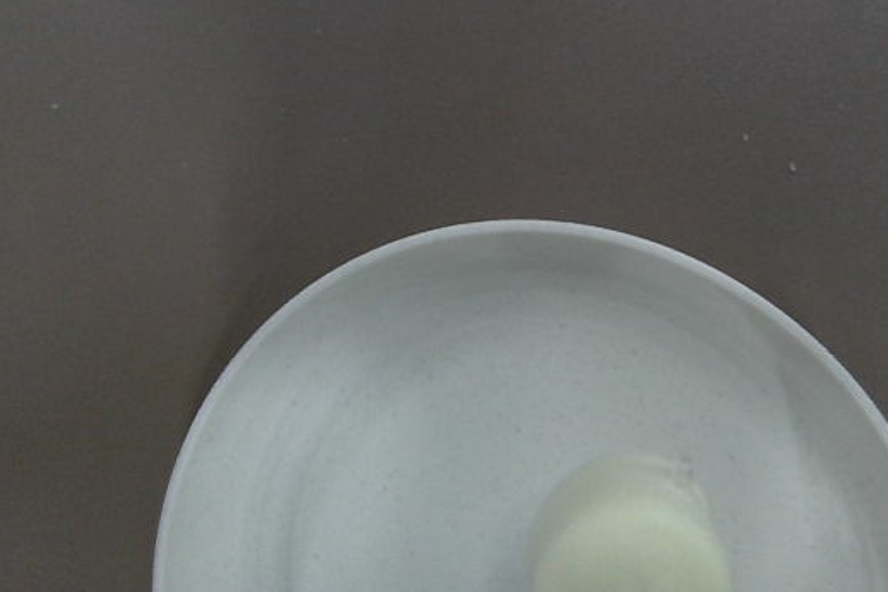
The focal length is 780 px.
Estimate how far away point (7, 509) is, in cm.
24.8
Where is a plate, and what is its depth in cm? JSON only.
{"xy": [378, 446], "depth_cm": 22.2}
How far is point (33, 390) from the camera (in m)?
0.248
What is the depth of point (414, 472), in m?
0.221
